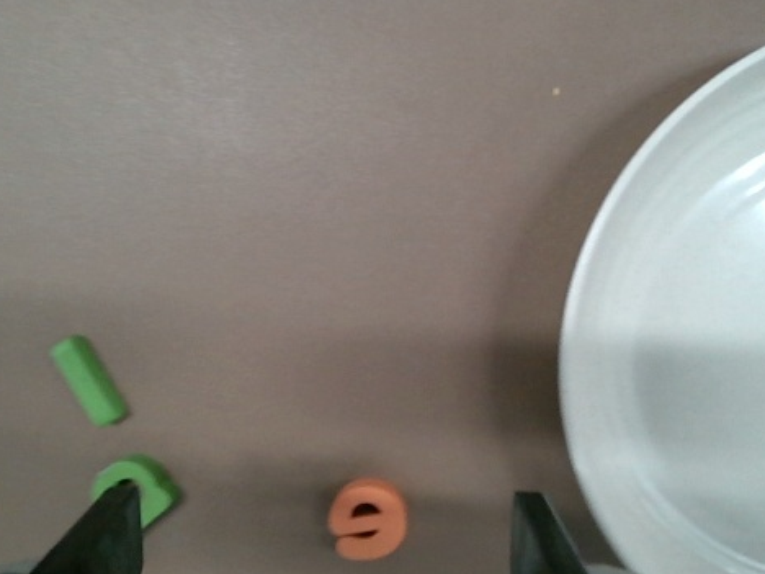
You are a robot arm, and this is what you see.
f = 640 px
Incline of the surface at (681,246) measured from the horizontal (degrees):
13 degrees
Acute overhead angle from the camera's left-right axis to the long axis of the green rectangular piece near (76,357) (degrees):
59 degrees
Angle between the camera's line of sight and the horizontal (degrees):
84 degrees
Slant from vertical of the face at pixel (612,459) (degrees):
46 degrees
